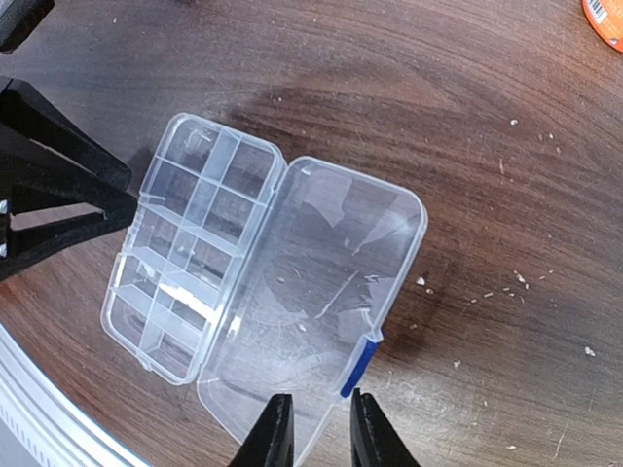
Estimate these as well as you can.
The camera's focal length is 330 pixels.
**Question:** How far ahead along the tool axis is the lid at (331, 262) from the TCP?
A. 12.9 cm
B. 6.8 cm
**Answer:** B. 6.8 cm

